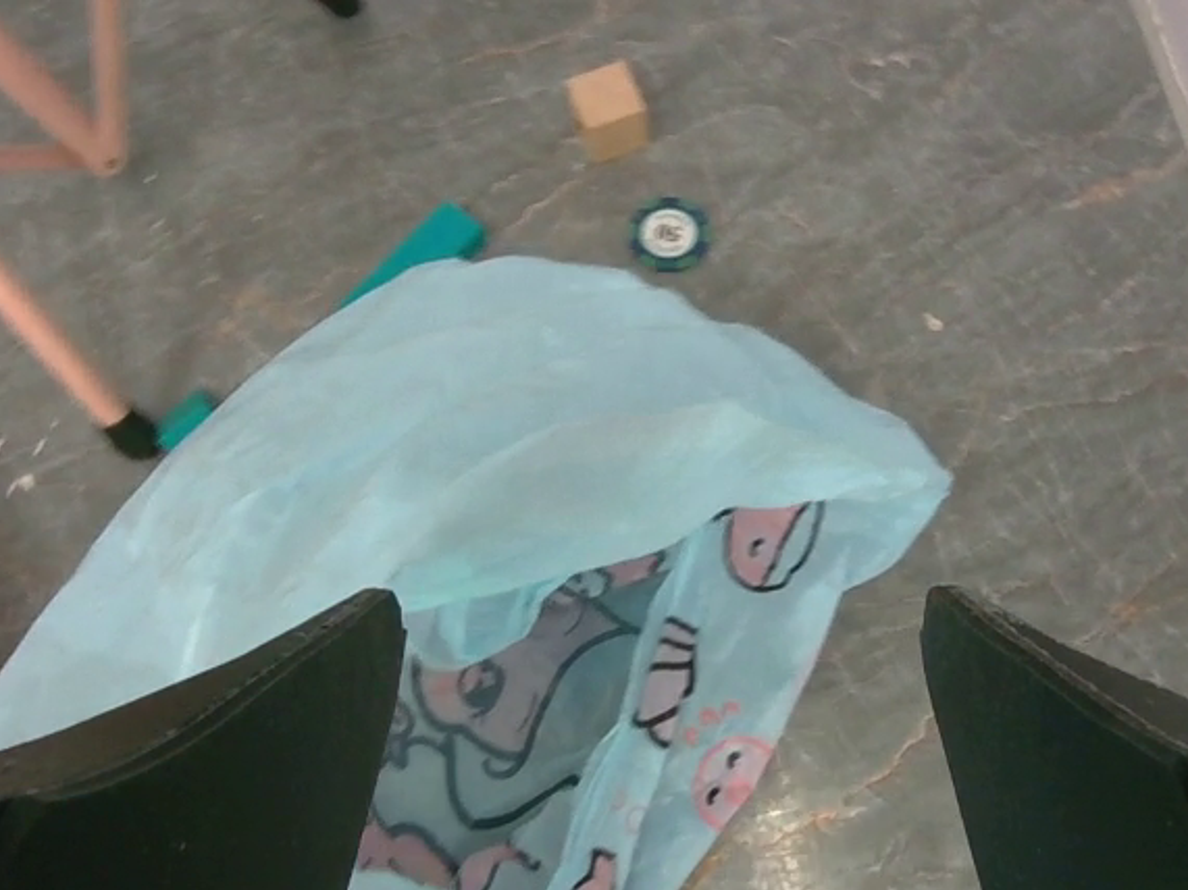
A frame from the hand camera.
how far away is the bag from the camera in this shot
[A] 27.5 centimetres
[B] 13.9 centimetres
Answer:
[A]
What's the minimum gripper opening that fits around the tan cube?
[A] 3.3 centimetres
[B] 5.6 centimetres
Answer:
[A]
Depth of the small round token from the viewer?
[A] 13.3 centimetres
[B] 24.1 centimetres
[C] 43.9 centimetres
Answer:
[C]
